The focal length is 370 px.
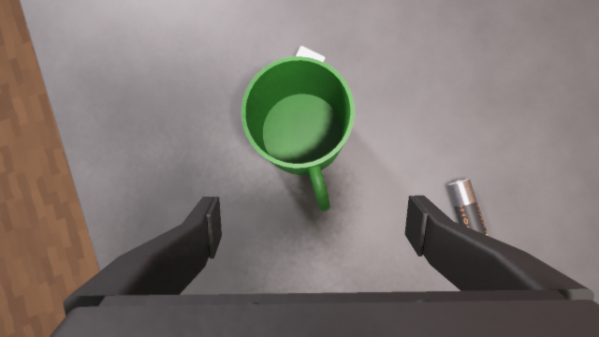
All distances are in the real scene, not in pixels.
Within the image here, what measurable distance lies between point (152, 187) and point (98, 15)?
0.193m

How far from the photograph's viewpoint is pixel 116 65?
0.388 metres

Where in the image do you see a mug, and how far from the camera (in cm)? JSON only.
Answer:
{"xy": [299, 117], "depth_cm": 37.2}

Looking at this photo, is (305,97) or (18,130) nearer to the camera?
(305,97)

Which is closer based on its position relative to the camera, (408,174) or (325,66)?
(325,66)

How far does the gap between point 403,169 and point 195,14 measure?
0.269m

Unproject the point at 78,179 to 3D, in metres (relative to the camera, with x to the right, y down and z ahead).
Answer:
(-0.227, 0.011, 0.381)

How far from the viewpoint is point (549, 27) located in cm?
37.3

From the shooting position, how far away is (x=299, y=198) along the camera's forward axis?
14.58 inches

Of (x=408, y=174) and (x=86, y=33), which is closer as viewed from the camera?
(x=408, y=174)

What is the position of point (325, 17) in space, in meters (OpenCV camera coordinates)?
(0.027, -0.156, 0.383)

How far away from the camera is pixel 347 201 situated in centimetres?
36.8

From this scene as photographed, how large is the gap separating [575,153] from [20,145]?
162.6cm

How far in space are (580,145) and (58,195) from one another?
1.503 m

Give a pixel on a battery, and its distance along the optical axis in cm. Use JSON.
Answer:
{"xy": [466, 205], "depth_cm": 34.3}

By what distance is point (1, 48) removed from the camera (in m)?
1.383

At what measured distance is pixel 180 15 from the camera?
15.32 inches

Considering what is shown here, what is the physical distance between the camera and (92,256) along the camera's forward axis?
131.2 cm

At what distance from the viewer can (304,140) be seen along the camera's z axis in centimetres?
37.0
